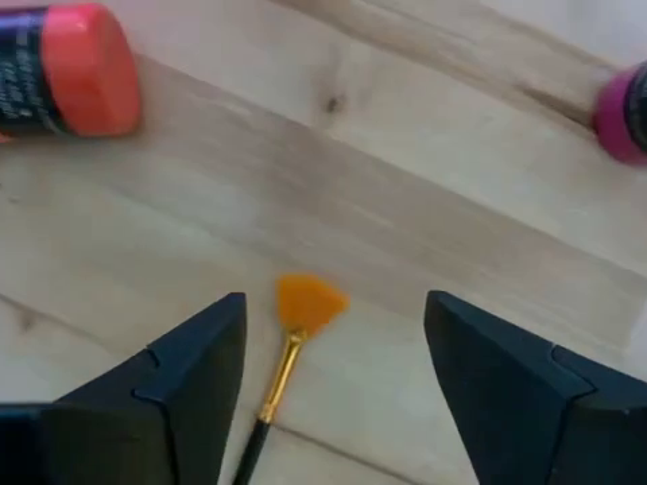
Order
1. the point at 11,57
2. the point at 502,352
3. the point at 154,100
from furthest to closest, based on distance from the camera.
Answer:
the point at 154,100, the point at 11,57, the point at 502,352

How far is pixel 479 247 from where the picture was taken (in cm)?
14.3

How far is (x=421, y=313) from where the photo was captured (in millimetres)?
144

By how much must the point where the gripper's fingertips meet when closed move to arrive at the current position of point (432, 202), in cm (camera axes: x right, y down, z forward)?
(2.9, -3.0, 3.2)

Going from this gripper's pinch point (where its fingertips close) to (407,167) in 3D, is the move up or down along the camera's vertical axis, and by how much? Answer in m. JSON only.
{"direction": "up", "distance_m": 0.041}

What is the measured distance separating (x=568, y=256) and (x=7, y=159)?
7.13 inches

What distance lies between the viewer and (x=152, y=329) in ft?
0.454

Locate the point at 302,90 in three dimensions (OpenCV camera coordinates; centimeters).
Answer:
(-0.7, -4.7, 13.6)

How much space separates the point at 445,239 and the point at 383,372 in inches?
1.88

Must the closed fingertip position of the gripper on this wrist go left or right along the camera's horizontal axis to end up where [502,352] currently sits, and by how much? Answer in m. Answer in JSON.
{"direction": "right", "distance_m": 0.024}

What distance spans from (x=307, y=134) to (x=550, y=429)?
0.102 m

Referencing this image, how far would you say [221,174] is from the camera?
136 mm

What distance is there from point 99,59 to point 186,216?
50 millimetres

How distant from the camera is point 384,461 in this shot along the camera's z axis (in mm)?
147

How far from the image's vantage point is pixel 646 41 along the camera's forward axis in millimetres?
141

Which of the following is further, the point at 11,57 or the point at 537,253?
the point at 537,253

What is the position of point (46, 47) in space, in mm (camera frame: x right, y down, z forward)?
(-66, -46, 100)

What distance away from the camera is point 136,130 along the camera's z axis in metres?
0.133

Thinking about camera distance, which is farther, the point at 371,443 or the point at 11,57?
the point at 371,443

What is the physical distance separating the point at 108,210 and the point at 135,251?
0.015 m

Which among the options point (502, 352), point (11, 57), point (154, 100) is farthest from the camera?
point (154, 100)

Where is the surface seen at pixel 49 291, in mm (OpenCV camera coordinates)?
(-88, 16, 135)

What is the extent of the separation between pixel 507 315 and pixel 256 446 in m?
0.092

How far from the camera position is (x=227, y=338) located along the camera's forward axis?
3.29 inches

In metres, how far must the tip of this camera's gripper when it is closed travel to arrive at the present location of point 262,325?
0.041

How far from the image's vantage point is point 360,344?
0.470 feet

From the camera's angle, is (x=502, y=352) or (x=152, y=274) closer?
(x=502, y=352)
